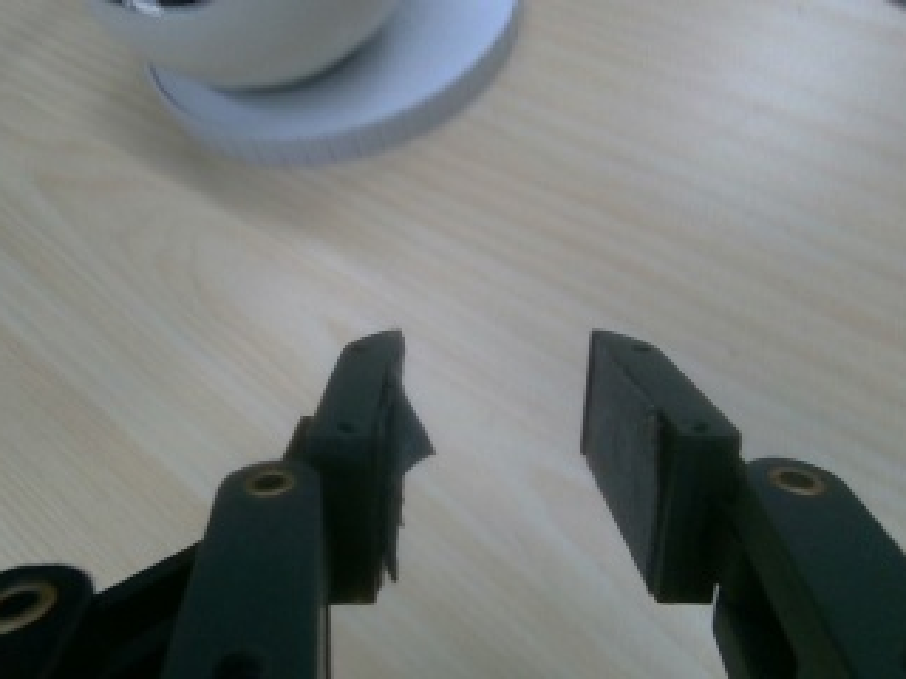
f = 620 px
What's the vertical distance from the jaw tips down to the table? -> approximately 76 millimeters
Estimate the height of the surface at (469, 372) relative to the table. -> approximately 0 millimeters
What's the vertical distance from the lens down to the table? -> approximately 180 millimeters
